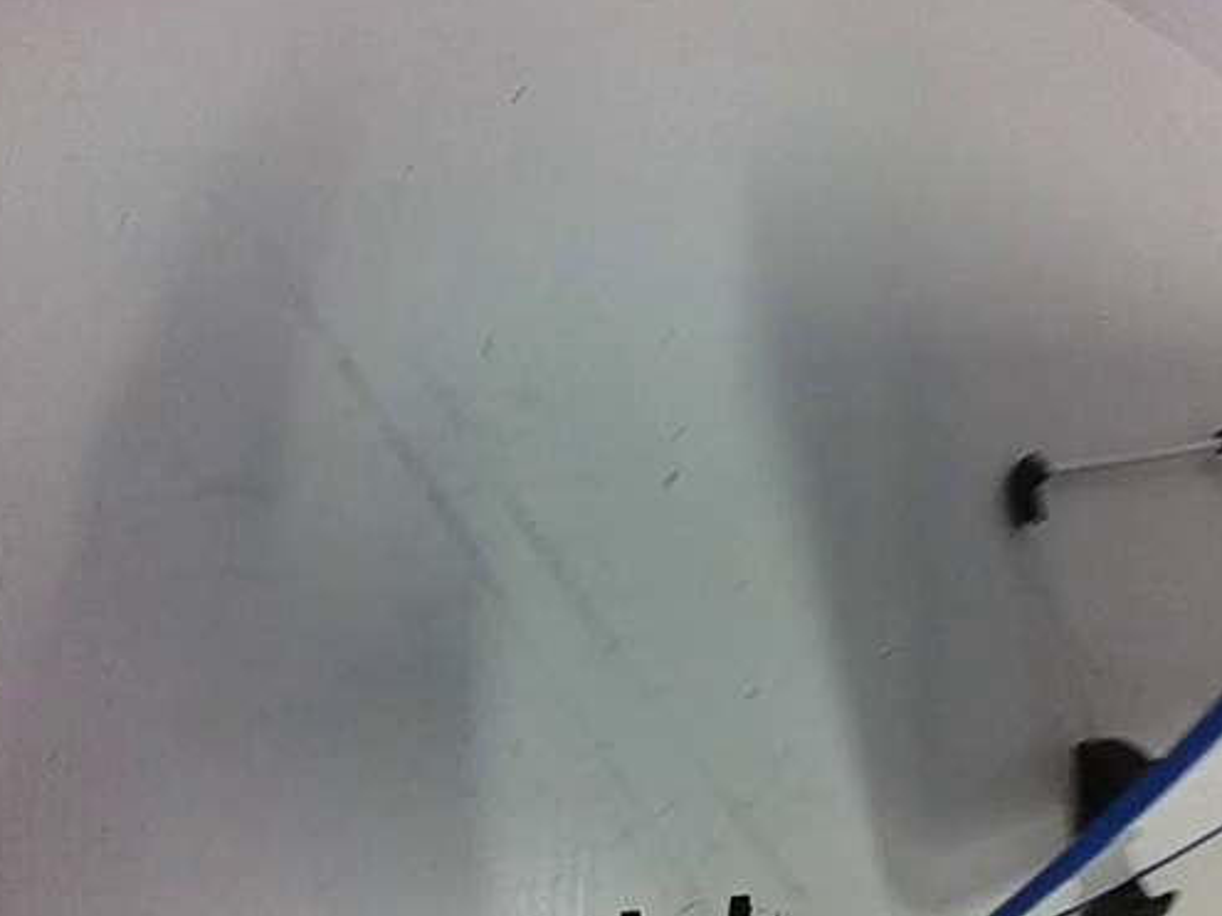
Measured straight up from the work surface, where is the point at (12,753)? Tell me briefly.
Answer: Its height is 0.0 inches.
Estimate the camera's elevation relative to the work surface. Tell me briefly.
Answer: The camera is at 8.6 inches.
